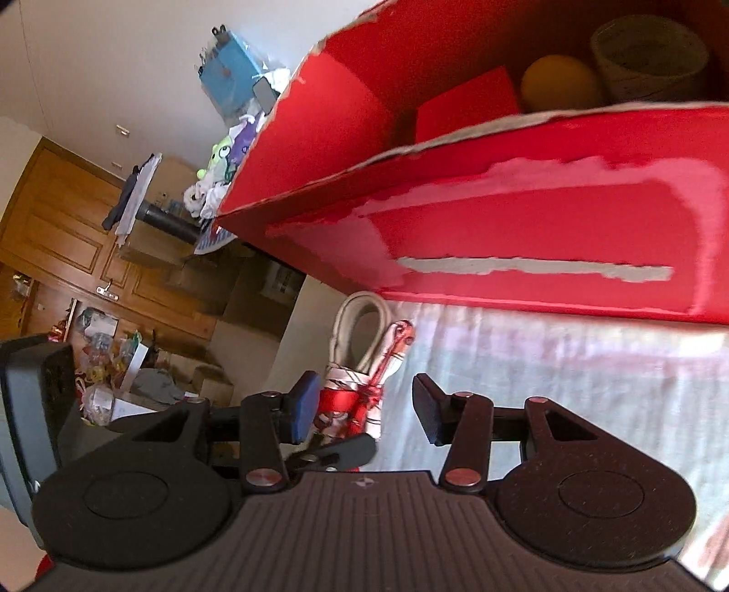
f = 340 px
Prompt: Say which is more distant from the camera: the box at <501, 219> or the orange ball at <558, 82>. Return JSON.
Response: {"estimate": "orange ball"}

Prompt: Between pixel <162, 219> and pixel <193, 377>, how much farther out is the latter? Answer in centimeters. Return JSON.
Response: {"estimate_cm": 115.1}

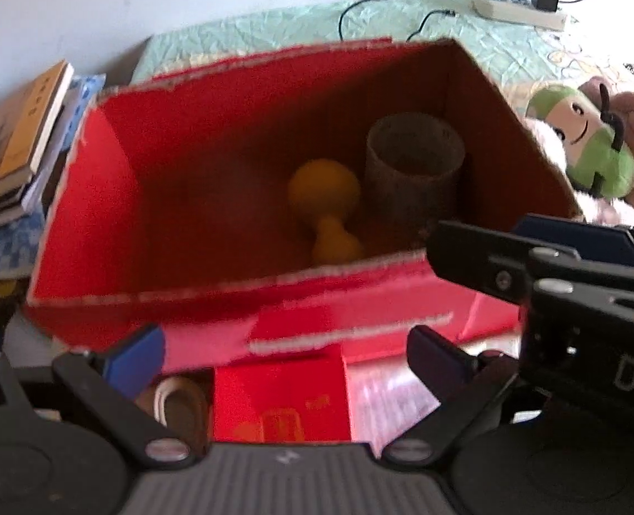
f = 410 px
Prompt: Say which is more distant from the camera: the open red box at <100, 204> or the power strip at <517, 4>. Return JSON.
Response: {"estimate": "power strip"}

Prompt: Between the yellow gourd-shaped toy at <325, 204> and the brown cylindrical cup at <414, 163>, how much farther out is the latter? Answer in centimeters. Return JSON.
Response: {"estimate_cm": 5.7}

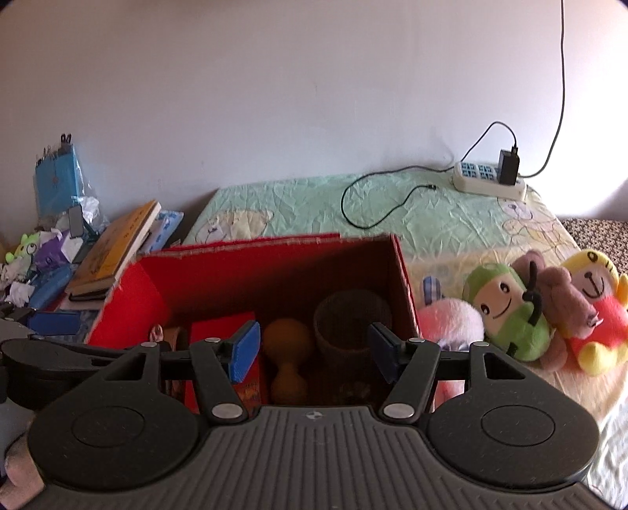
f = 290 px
Prompt: Say which is more distant from the camera: pixel <339, 53> or the pink plush at <451, 320>. Return JSON.
Response: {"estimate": "pixel <339, 53>"}

